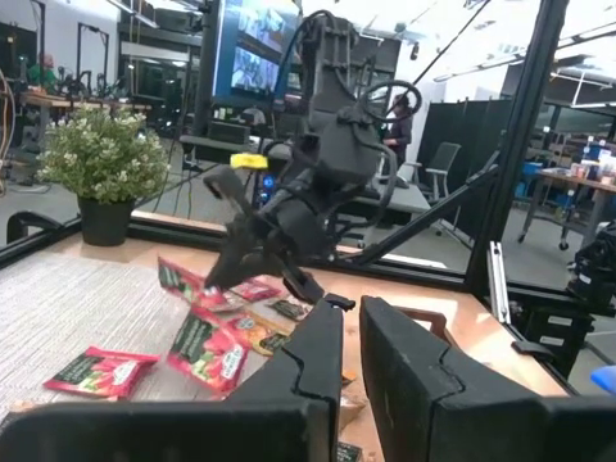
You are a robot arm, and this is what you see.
Prompt: Tell me if the spot at (12, 284) is beyond 30cm from the camera.
Response: yes

Prompt: I'd like the distance from the camera to the spot at (238, 78). Answer in centimetres.
Response: 129.8

Prompt: whats closer to the camera the spot at (431, 21) or the spot at (388, 443)
Response: spot at (388, 443)

Prompt: Estimate depth: the spot at (241, 358). Answer in centimetres.
Response: 43.0

Prompt: what is distance of the spot at (69, 220) to the camera
Answer in centimetres.
Response: 70.1

